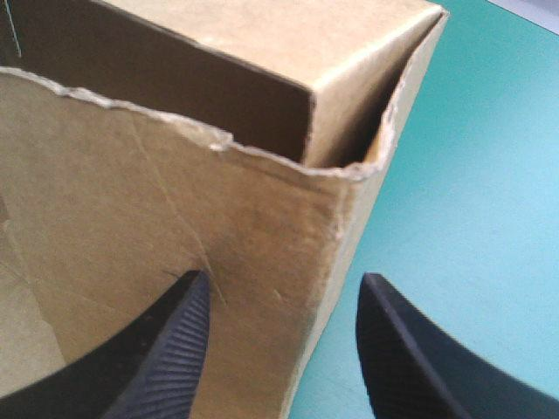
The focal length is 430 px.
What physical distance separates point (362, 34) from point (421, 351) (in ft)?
0.25

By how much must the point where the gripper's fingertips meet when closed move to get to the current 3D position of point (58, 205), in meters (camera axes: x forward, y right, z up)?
(0.005, -0.066, 0.027)

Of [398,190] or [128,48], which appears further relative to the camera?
[398,190]

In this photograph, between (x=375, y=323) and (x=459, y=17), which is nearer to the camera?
(x=375, y=323)

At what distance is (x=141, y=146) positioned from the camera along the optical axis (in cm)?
9.7

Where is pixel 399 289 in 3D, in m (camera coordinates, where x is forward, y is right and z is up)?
(0.281, 0.078, -0.065)

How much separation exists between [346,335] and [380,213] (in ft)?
0.31

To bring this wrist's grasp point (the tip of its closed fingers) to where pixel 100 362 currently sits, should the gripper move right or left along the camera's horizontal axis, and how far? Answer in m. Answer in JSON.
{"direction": "left", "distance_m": 0.032}

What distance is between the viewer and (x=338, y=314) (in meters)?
0.27

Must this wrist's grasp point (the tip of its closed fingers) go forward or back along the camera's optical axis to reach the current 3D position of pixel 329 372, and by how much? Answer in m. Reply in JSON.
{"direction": "forward", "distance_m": 0.128}

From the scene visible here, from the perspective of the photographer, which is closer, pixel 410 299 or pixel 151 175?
pixel 151 175

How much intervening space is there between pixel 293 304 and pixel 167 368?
0.04 meters

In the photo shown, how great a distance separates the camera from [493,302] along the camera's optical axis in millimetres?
276

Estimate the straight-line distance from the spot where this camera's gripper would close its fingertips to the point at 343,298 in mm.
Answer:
163

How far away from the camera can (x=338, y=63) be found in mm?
96

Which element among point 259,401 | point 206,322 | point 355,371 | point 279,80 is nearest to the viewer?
point 279,80

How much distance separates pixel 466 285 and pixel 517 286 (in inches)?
1.28

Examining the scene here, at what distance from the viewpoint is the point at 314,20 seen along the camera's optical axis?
0.11 meters

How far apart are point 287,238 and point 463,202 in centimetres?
26.0

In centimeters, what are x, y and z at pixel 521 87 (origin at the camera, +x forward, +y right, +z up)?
(38.8, 21.6, 9.1)

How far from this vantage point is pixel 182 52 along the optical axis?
97mm

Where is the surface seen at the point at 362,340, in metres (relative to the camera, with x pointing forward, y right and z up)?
(0.115, 0.022, -0.040)

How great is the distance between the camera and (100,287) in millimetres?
149

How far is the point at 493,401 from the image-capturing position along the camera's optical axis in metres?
0.06

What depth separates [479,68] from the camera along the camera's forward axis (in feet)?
1.32

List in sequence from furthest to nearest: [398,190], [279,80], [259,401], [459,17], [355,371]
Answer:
[459,17] → [398,190] → [355,371] → [259,401] → [279,80]

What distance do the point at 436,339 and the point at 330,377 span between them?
0.595ft
